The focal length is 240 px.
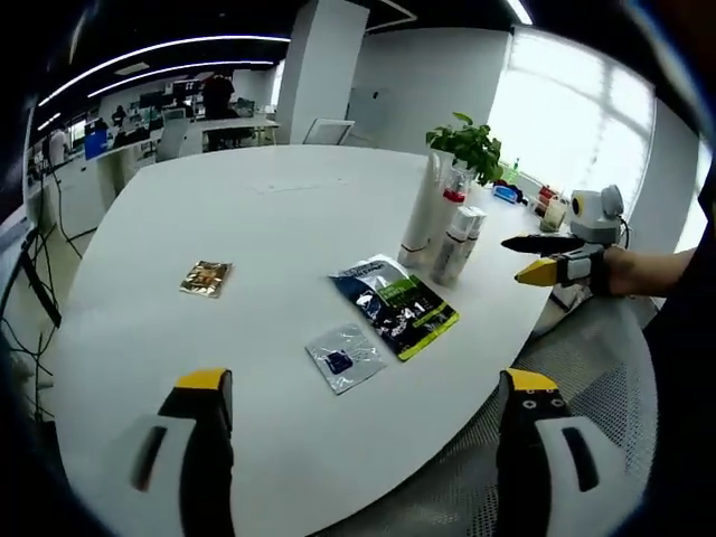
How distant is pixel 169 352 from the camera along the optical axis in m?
0.175

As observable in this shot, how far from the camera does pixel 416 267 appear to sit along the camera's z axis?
0.383 m

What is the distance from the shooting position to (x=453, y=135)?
34.48 inches

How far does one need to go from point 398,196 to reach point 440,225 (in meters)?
0.331

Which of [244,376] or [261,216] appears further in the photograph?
[261,216]

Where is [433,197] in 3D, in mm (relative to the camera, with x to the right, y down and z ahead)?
(98, -97, 307)

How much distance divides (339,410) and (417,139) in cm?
304.0

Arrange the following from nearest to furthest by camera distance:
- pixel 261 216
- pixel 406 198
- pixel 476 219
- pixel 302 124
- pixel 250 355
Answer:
pixel 250 355 < pixel 476 219 < pixel 261 216 < pixel 406 198 < pixel 302 124

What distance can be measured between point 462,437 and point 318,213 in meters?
0.452

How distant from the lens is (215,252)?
1.029ft

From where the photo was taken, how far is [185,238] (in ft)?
1.057

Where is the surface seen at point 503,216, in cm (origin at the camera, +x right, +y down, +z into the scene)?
(56.1, -20.2, 80.4)

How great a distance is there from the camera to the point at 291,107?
2252mm

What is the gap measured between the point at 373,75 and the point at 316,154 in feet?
9.757

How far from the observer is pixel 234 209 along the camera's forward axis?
42.3cm

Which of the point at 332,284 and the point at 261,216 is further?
the point at 261,216

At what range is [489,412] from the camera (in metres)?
0.206

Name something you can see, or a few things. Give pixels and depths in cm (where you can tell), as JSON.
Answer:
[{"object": "small clear packet", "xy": [342, 358]}, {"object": "gold packet", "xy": [206, 278], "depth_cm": 27.0}, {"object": "mesh chair", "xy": [593, 380]}, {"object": "potted plant", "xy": [468, 145], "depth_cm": 83.3}]
